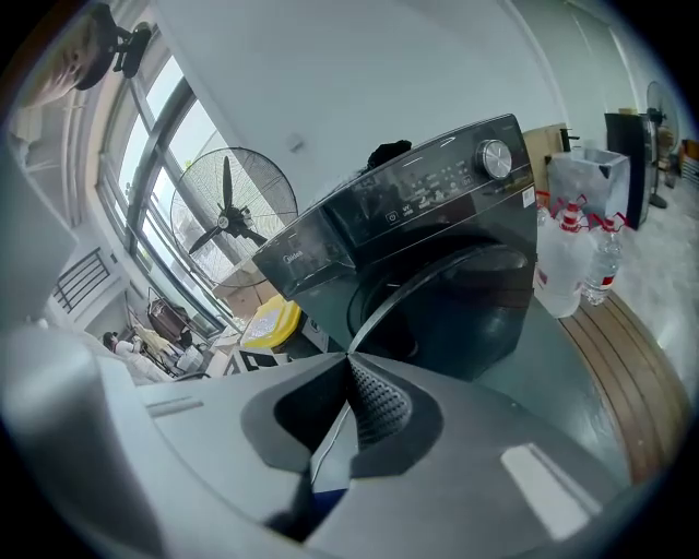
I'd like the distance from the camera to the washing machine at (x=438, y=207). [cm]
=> 23.7
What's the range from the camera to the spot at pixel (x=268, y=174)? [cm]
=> 72.8
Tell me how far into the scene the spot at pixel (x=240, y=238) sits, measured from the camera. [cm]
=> 93.7
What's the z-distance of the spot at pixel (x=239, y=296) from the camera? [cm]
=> 126.8
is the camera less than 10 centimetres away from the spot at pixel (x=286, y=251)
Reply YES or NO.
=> NO
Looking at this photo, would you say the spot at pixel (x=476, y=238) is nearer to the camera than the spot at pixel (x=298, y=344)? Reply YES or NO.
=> YES
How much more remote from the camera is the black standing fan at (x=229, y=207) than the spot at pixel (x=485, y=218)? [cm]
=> 50.6
